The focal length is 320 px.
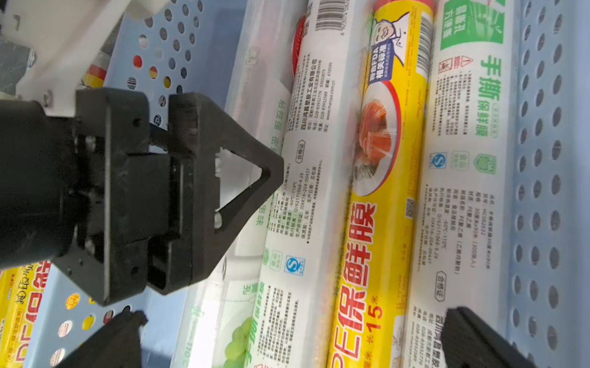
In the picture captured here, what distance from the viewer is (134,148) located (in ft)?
0.332

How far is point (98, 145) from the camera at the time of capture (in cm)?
10.4

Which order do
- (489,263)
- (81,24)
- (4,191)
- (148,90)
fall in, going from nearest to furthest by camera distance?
(4,191) < (81,24) < (489,263) < (148,90)

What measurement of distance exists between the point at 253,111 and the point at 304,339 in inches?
5.31

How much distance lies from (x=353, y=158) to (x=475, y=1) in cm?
11.2

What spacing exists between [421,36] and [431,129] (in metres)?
0.058

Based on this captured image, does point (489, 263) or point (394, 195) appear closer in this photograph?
point (489, 263)

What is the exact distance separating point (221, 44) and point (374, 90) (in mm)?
153

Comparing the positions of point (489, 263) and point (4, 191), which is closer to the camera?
point (4, 191)

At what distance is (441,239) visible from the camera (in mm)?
171

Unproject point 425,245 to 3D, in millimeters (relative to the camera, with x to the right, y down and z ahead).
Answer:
(72, 31, 178)

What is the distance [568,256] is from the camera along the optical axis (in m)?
0.129

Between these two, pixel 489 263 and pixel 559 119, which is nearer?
pixel 559 119

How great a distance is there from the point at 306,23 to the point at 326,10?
17mm

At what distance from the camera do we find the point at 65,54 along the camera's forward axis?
11.4 centimetres

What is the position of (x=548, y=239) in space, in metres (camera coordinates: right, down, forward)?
(0.110, 0.022, 0.141)

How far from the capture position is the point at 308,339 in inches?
7.23

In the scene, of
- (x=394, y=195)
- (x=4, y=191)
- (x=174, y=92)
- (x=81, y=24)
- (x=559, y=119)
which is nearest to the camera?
(x=4, y=191)

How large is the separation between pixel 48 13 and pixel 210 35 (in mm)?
177

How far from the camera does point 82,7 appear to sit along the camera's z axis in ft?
0.393

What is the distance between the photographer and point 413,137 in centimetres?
19.0

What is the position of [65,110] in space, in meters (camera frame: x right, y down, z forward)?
(-0.084, -0.025, 0.112)

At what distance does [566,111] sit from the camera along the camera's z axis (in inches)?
5.36
